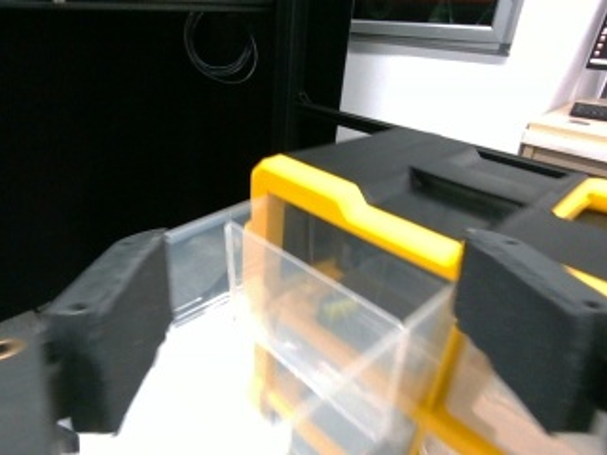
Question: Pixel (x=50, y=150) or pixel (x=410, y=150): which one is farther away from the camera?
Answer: pixel (x=50, y=150)

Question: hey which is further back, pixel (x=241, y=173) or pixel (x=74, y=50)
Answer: pixel (x=241, y=173)

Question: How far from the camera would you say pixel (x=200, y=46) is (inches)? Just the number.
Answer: 49.7

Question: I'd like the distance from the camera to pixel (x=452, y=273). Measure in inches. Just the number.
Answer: 6.6

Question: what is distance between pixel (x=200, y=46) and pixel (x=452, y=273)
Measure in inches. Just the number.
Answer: 51.1

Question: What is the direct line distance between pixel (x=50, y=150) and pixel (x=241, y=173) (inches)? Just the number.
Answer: 26.3

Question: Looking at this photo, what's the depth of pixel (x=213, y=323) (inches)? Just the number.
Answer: 9.4

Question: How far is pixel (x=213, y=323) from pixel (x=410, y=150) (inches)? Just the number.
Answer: 6.4

